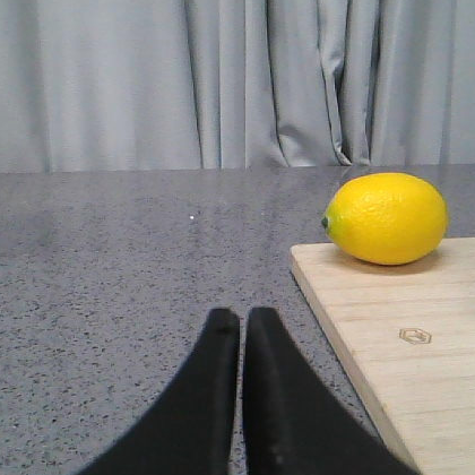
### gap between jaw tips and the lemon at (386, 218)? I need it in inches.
~10.5 inches.

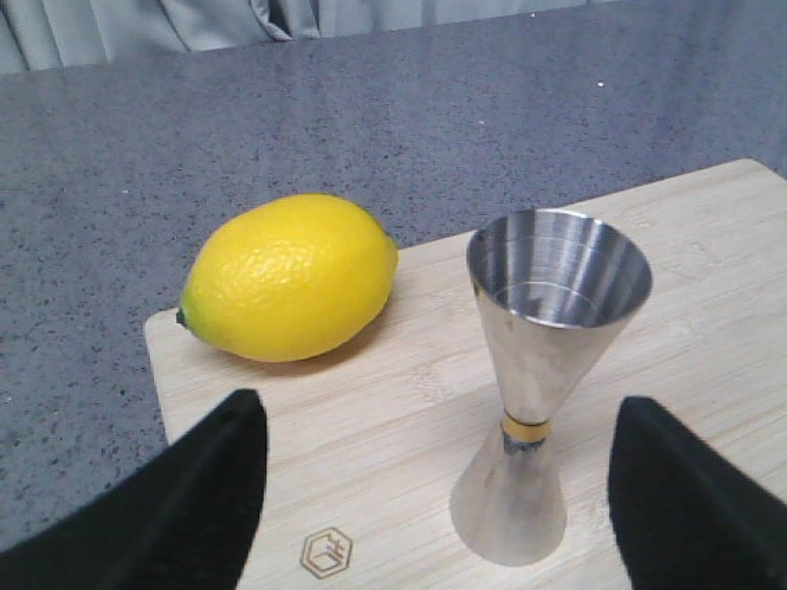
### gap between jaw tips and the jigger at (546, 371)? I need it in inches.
~2.5 inches.

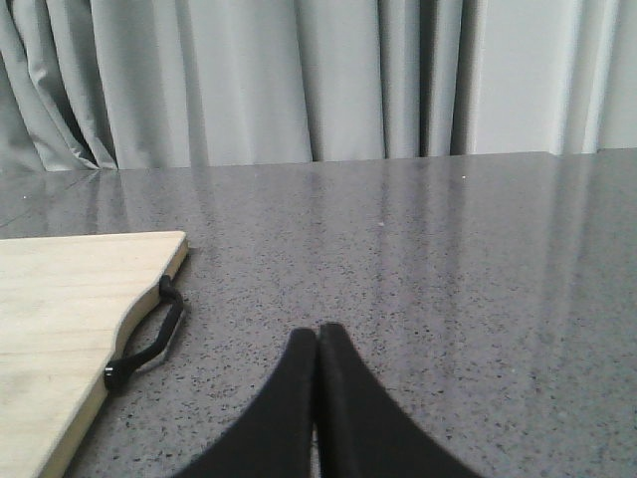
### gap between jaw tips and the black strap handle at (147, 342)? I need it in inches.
~8.5 inches.

